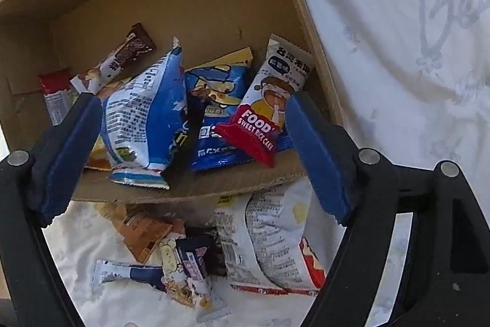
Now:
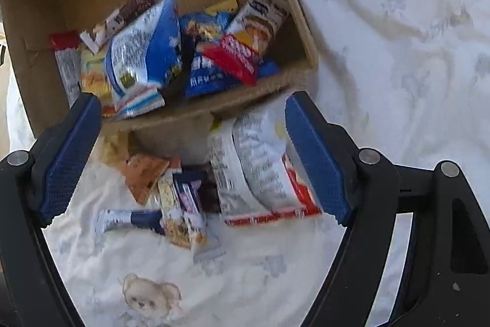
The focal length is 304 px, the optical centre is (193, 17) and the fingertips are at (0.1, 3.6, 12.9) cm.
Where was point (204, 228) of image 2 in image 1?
[209, 292]
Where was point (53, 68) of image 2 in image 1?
[43, 112]
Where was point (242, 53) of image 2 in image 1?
[259, 128]
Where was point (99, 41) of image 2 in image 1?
[93, 89]
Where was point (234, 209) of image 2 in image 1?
[242, 278]
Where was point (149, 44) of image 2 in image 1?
[150, 110]
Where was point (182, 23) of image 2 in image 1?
[188, 82]
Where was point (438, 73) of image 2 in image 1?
[469, 141]
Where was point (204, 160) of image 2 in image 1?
[210, 223]
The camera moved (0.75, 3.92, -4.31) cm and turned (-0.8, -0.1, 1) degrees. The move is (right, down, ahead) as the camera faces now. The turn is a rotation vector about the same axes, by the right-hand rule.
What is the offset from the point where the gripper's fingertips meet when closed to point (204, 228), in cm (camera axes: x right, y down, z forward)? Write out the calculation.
In image 1: (209, 292)
Lens distortion: too large to triangulate
Estimated depth ≈ 21.7 cm
Right of the camera ≈ 1.0 cm
Down from the camera ≈ 18.2 cm
From the fingertips = (right, down, depth) - fingertips = (1.0, 18.2, 21.7) - (0.1, 3.6, 12.9) = (0.9, 14.6, 8.8) cm
If I closed now, would that point be between the fingertips? no
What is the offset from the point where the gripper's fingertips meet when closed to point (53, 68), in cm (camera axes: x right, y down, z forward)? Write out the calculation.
In image 1: (43, 112)
Lens distortion: too large to triangulate
Estimated depth ≈ 33.0 cm
Right of the camera ≈ -16.5 cm
Down from the camera ≈ 6.0 cm
From the fingertips = (right, down, depth) - fingertips = (-16.5, 6.0, 33.0) - (0.1, 3.6, 12.9) = (-16.6, 2.4, 20.1) cm
If I closed now, would that point be between the fingertips? no
